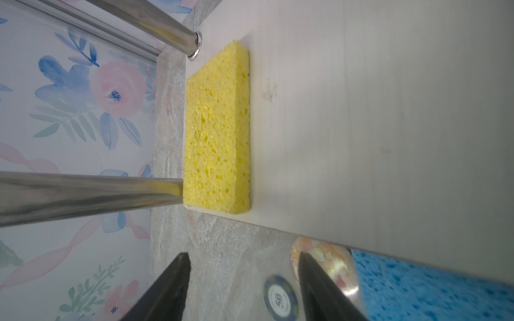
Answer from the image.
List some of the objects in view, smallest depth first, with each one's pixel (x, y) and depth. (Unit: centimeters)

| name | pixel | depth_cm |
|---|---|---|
| yellow sponge | [217, 166] | 14.1 |
| beige round object | [336, 261] | 14.4 |

